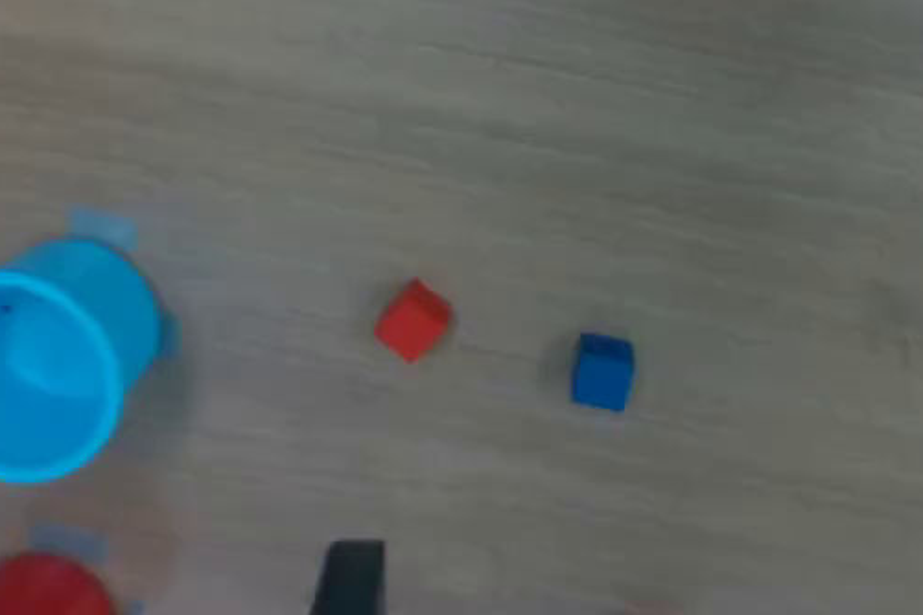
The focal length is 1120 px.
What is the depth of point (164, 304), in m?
0.559
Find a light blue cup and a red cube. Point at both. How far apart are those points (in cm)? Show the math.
Light blue cup: at (21, 356), depth ≈ 56.6 cm
Red cube: at (413, 321), depth ≈ 52.3 cm
Offset across the image ≈ 19.9 cm
Depth offset = 56.6 − 52.3 = 4.3 cm
Distance = √(offset across the image² + depth offset²) = √(19.9² + 4.3²) = 20.4 cm
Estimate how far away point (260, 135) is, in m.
0.533
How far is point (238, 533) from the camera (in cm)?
58.9
